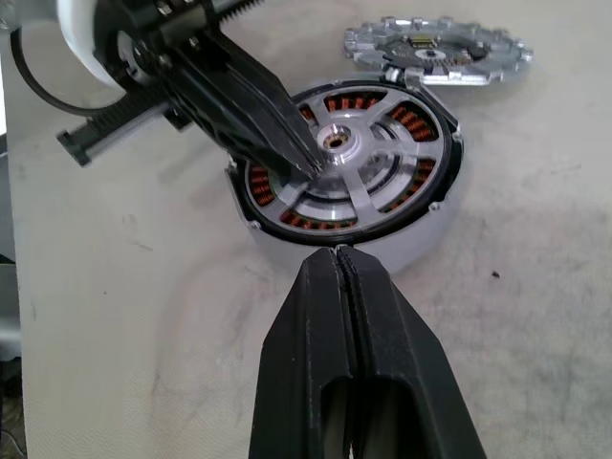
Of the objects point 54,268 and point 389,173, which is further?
point 54,268

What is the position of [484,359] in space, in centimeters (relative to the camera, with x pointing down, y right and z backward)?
(4.4, 6.3, -12.9)

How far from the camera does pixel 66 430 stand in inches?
5.78

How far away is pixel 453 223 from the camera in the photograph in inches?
6.19

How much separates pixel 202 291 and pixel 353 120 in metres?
0.102

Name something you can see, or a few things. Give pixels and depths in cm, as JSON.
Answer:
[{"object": "spoked rotor", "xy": [369, 163], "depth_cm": 15.3}, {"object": "motor housing", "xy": [426, 238], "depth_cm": 14.7}, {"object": "lid", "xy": [440, 49], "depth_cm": 21.0}]

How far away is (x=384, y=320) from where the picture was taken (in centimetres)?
6.6

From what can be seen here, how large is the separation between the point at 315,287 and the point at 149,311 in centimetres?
11.9

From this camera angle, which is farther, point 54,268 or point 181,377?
point 54,268

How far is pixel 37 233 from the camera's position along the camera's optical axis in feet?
0.698

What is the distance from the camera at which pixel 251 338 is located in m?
0.151

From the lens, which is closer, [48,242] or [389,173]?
[389,173]

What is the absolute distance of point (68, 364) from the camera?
16.3 cm

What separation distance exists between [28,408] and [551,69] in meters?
0.297

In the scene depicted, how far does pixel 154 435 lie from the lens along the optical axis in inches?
5.45

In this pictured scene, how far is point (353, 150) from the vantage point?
0.509ft

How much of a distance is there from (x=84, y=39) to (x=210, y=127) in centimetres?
6.2

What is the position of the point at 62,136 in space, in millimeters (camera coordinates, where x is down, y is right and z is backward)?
(-40, -101, -157)
